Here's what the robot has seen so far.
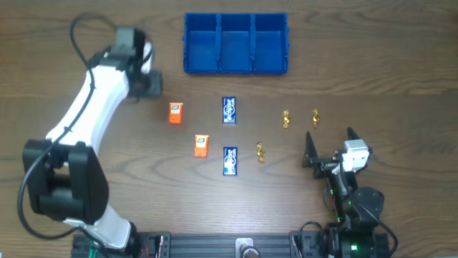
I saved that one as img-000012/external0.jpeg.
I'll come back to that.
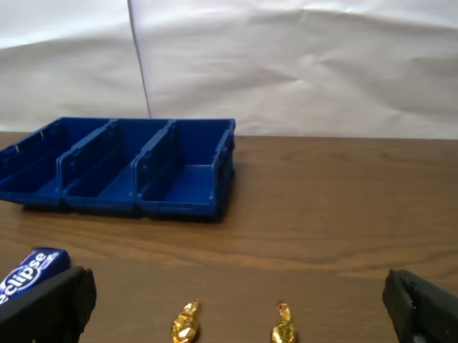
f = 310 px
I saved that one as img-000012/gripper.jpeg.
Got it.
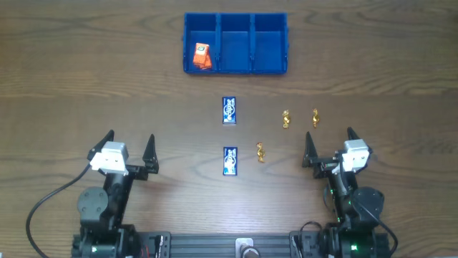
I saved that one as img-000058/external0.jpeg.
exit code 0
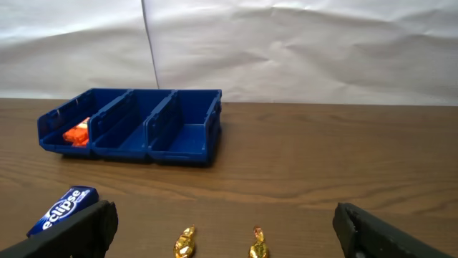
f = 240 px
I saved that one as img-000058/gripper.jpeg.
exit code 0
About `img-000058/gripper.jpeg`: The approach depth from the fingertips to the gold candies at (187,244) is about 9.8 cm.
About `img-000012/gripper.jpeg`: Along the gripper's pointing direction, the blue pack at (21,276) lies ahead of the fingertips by 13.0 cm.
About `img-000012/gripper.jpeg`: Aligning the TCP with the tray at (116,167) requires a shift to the left.
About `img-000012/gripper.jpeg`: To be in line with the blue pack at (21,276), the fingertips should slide 20.7 cm to the left.
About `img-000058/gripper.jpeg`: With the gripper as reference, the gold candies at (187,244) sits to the left.
